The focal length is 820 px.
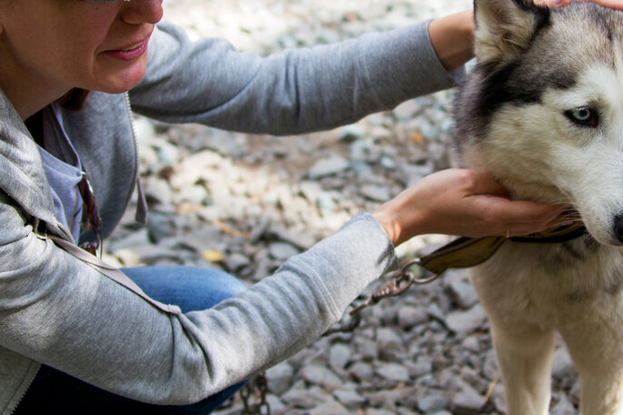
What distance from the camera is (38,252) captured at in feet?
5.08

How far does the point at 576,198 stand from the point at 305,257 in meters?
0.60

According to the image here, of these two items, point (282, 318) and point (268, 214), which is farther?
point (268, 214)

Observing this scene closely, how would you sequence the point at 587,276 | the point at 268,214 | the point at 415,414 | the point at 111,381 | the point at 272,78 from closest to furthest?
the point at 111,381, the point at 587,276, the point at 272,78, the point at 415,414, the point at 268,214

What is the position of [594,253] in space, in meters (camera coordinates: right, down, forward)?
(0.68, 0.11, 1.95)

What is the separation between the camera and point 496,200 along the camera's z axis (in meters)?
1.77

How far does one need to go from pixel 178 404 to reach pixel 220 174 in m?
2.12

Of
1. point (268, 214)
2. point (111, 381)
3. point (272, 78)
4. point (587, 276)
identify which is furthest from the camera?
point (268, 214)

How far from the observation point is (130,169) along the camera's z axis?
7.21 feet

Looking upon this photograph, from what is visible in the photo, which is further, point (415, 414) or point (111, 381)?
point (415, 414)

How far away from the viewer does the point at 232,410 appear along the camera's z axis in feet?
9.35

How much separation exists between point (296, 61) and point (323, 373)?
116 centimetres

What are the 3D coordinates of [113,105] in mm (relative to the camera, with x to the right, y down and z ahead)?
(-488, -256, 2089)

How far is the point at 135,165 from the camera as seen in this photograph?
86.7 inches

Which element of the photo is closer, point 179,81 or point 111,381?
point 111,381

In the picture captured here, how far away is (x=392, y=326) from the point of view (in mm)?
3115

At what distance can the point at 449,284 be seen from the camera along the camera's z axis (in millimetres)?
3212

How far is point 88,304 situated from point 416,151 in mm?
2539

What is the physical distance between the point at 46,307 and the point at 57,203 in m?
0.33

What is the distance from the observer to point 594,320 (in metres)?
1.99

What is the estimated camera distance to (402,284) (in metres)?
2.49

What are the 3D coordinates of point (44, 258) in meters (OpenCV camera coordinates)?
(-0.48, 0.09, 1.55)

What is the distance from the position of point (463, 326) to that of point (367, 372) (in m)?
0.40
